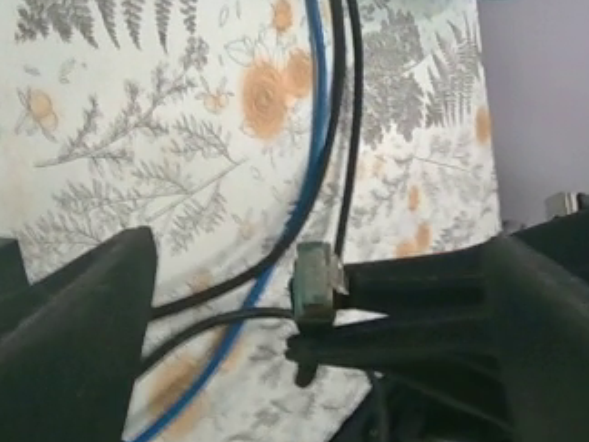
Along the viewing axis, the spot at [389, 102] lies beyond the spot at [177, 75] by nineteen centimetres.
Compared with the plug located at [320, 281], the spot at [355, 431] is farther from the lens by thirty-seven centimetres.
The segment joining the spot at [69, 413] and the plug located at [320, 281] has a length of seven centimetres.
Of the spot at [393, 102] and the spot at [69, 413], the camera is closer to the spot at [69, 413].
The range from the camera to the spot at [491, 250] is fifteen centimetres.
The distance from the camera to the spot at [293, 426] is forty-six centimetres.
From the spot at [355, 431] to the spot at [491, 250] it is forty-one centimetres.
